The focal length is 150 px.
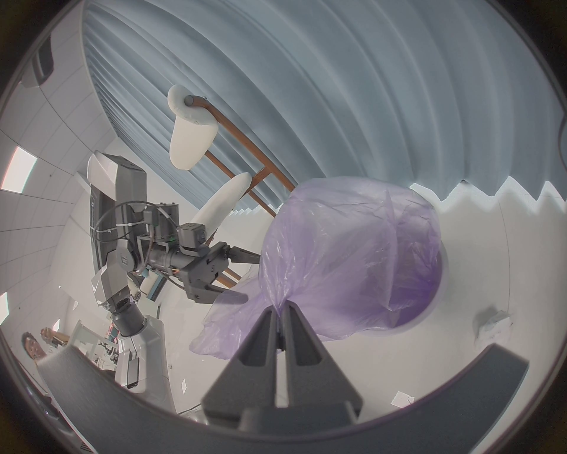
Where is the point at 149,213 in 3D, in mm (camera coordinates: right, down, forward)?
(-206, -24, 189)

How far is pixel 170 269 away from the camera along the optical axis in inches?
8.00

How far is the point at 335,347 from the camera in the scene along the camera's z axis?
0.37 meters

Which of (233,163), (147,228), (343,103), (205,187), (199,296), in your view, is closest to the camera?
(199,296)

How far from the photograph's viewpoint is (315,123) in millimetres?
445

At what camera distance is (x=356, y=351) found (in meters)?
0.32

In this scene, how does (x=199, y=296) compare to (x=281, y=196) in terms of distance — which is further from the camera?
(x=281, y=196)

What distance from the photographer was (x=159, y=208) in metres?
0.20

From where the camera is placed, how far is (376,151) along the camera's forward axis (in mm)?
380

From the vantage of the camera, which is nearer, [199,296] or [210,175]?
[199,296]

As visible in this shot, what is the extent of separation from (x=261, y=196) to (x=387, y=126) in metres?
0.86

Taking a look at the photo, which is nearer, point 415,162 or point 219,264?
point 219,264

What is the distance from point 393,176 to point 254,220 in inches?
42.58

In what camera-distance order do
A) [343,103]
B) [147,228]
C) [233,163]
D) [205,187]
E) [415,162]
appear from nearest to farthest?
[147,228] → [343,103] → [415,162] → [233,163] → [205,187]

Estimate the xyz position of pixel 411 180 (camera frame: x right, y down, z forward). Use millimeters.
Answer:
(486, -181, 451)

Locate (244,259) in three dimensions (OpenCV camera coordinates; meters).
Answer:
(-0.069, 0.055, 0.266)

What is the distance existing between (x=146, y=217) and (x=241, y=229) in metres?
1.20

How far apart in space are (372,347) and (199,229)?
1.602ft

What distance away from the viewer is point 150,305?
6.474 ft

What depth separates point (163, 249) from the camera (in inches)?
8.59

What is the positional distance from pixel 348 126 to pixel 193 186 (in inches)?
77.02

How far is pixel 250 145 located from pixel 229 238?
112.9 centimetres

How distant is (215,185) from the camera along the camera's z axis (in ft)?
4.63
